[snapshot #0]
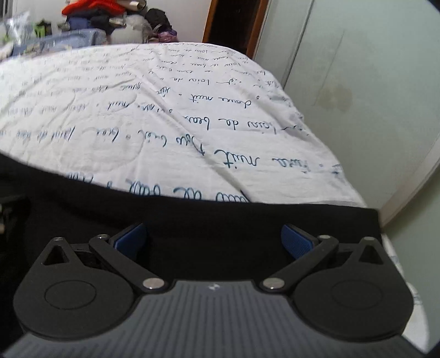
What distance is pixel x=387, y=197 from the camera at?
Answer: 32.9 centimeters
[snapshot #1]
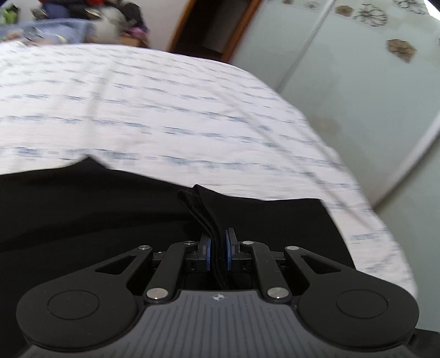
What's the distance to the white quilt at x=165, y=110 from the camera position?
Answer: 31.8 centimeters
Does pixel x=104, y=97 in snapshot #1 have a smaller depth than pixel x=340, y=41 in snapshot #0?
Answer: yep
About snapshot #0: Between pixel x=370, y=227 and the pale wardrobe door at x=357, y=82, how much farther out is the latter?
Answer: 25.4 centimeters
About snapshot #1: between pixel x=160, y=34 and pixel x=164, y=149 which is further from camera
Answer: pixel x=160, y=34
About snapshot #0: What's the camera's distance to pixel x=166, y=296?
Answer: 5.0 centimeters
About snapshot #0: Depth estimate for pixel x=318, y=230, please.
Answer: 15.9 centimeters
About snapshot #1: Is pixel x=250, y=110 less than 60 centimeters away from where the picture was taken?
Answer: yep
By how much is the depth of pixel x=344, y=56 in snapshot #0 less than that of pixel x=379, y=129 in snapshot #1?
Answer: 7.7 centimeters
